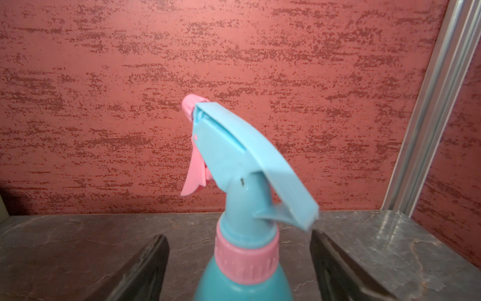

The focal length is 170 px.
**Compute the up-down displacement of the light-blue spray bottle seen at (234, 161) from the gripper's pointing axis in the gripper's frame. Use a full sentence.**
Viewed through the wrist-mounted camera, the light-blue spray bottle seen at (234, 161) is displaced vertically from the gripper's boresight by 5.1 cm up.

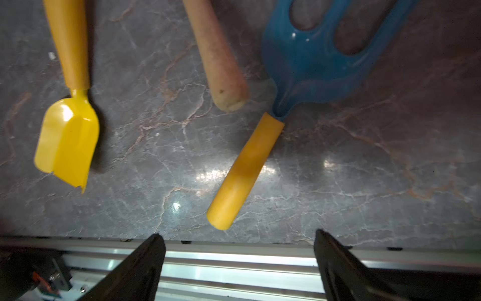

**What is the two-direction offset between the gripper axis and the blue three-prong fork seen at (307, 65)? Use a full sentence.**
To aim the arm at the blue three-prong fork seen at (307, 65), jog it 4.7 cm right and 8.3 cm up.

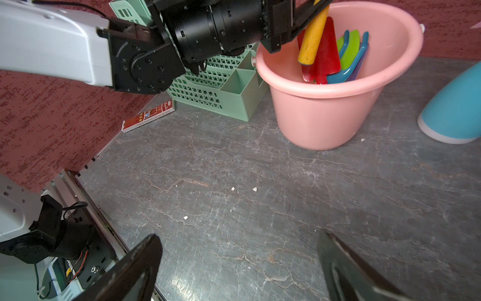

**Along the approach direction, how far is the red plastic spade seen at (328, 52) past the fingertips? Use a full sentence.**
For the fingertips to be even with the red plastic spade seen at (328, 52), the arm must advance 28.5 cm.

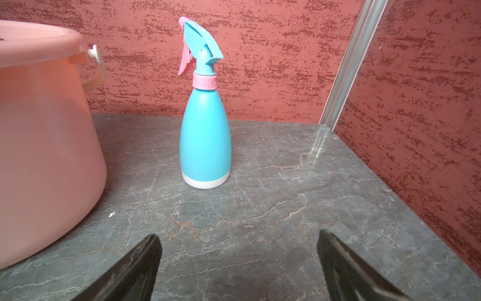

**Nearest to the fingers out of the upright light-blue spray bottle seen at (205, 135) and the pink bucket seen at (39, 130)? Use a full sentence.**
Between the pink bucket seen at (39, 130) and the upright light-blue spray bottle seen at (205, 135), the end-of-arm tool is nearest to the upright light-blue spray bottle.

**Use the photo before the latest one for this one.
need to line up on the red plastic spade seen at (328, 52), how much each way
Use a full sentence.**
Centering the claw on the red plastic spade seen at (328, 52) means moving it 16.3 cm right and 9.5 cm up.

